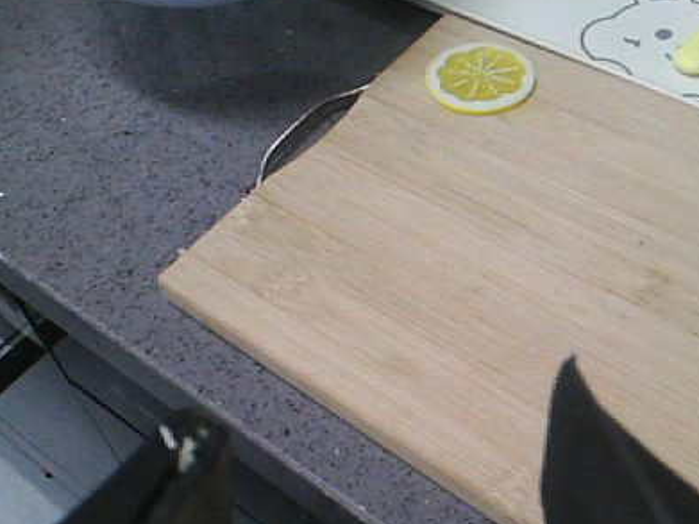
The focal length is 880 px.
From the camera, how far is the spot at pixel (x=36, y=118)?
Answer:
It's about 0.507 m away.
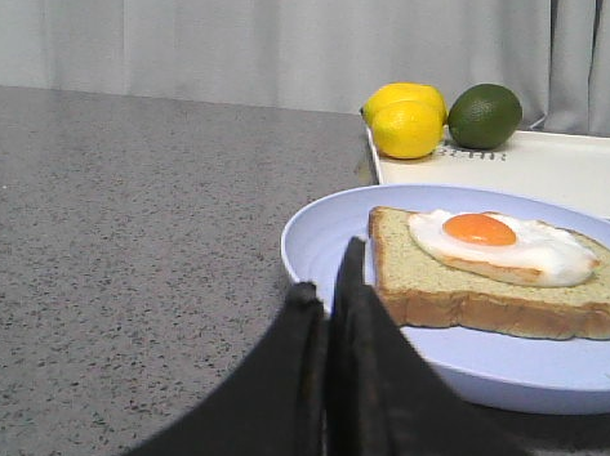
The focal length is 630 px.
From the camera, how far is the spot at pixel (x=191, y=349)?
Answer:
It's about 0.294 m away.
